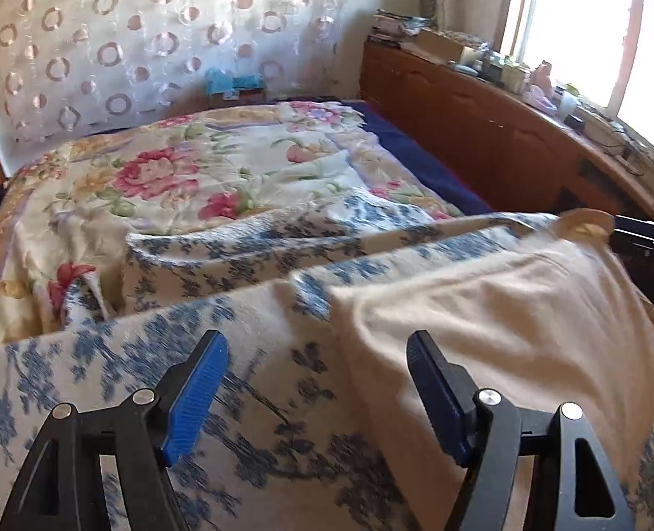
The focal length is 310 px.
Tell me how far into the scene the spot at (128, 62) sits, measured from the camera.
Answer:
About 110 centimeters from the camera.
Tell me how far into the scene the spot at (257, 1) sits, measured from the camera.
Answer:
About 119 centimeters from the camera.
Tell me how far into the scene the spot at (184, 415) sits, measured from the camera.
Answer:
About 7 centimeters from the camera.
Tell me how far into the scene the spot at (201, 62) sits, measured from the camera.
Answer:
About 132 centimeters from the camera.
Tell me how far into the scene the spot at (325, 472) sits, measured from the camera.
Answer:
About 11 centimeters from the camera.
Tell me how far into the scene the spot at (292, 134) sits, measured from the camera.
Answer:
About 93 centimeters from the camera.
